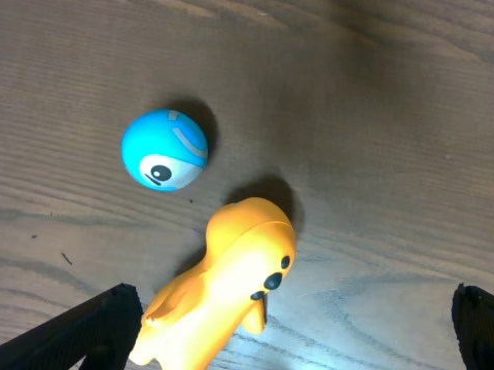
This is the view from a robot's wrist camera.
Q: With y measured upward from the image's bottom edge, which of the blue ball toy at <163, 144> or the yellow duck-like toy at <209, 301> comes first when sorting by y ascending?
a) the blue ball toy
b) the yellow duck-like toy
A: b)
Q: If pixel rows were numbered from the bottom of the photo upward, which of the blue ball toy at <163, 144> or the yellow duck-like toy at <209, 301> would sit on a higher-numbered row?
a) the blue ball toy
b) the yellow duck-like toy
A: a)
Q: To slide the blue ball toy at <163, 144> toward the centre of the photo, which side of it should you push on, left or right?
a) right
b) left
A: b)
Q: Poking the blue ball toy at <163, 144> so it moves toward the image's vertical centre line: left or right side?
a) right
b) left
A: b)
